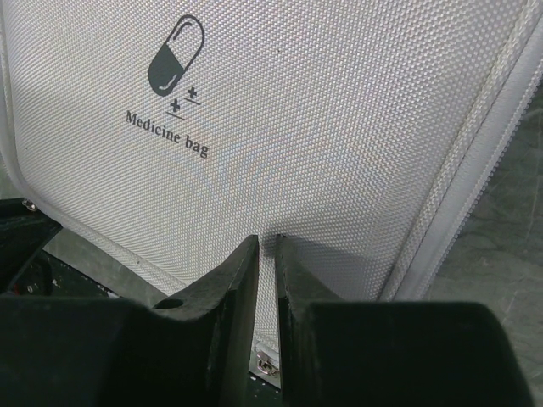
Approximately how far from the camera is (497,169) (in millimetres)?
178

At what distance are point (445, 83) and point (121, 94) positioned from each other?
0.144 meters

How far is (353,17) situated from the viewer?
10.9cm

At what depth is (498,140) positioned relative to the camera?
0.098 meters

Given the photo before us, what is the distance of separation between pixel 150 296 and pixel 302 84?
0.963 ft

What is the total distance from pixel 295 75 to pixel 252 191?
51mm

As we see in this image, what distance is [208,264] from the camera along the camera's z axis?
17.0 cm

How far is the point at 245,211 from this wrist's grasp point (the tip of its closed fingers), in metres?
0.017

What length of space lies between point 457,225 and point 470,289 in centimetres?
11.7

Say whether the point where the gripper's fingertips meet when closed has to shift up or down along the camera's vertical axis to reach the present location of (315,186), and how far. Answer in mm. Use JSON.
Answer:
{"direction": "up", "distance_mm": 24}

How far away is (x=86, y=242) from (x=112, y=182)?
0.735 feet

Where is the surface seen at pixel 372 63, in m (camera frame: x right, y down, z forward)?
(0.031, -0.046, 0.109)

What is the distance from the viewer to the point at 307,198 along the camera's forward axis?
0.133m

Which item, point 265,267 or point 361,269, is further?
point 265,267

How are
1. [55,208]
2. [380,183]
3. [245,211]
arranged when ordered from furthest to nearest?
[55,208] → [245,211] → [380,183]

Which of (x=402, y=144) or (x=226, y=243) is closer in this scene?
(x=402, y=144)

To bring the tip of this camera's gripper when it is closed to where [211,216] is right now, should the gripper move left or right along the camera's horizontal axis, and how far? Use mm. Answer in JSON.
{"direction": "left", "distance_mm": 26}

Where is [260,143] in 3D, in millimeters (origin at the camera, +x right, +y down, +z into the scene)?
(-7, -24, 137)

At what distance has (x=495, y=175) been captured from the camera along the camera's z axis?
0.179 metres

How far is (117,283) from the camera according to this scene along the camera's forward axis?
1.178ft

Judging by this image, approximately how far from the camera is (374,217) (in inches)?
4.81

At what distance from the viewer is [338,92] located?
117 mm

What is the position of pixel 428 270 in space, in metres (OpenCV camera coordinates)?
(0.054, 0.024, 0.119)

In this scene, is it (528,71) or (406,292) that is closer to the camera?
(528,71)

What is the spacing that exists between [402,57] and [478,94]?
1.00 inches

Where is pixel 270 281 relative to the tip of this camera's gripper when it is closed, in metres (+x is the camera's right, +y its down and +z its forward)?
(0.002, 0.019, 0.005)

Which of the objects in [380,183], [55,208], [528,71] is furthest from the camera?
[55,208]
